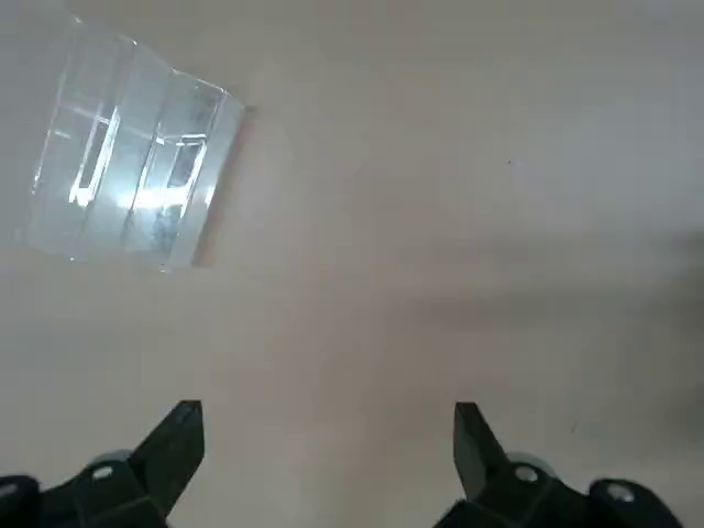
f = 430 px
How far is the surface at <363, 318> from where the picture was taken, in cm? 60.3 centimeters.
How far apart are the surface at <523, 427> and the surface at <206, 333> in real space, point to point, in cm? 47.8 centimeters.
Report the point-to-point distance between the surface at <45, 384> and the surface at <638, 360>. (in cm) 86.1 centimeters.
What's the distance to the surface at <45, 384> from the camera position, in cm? 62.5 centimeters.
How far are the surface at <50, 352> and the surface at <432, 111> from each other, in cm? 64.4 centimeters.
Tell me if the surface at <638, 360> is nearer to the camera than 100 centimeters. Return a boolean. True
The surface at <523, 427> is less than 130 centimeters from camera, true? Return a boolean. True
